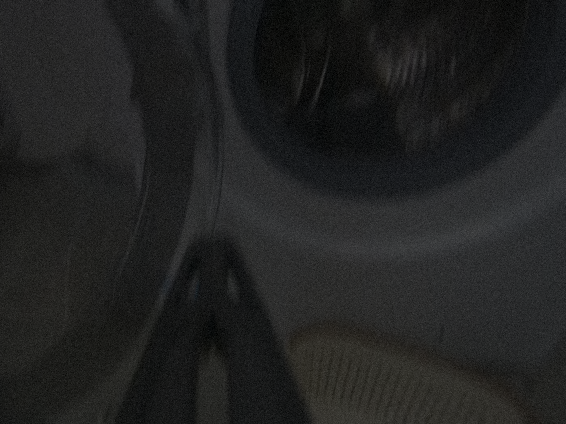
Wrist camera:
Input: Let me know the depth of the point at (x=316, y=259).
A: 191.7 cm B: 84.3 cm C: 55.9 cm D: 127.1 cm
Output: C
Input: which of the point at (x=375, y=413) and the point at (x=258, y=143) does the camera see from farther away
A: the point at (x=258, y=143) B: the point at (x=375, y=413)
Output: B
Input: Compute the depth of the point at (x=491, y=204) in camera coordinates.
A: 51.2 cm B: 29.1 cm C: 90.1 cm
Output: A
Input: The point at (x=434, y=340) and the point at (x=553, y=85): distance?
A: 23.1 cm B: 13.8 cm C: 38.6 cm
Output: C
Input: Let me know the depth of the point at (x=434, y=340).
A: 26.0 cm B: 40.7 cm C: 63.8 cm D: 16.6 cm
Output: C
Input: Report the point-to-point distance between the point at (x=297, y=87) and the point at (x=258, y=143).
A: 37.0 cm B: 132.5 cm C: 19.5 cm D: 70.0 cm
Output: A
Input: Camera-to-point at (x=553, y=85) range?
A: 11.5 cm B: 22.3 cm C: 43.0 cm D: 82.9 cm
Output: C
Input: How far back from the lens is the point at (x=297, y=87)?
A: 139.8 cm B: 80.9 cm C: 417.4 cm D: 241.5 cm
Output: B
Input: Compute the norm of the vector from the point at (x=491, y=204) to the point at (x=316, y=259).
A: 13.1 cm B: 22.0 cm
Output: B
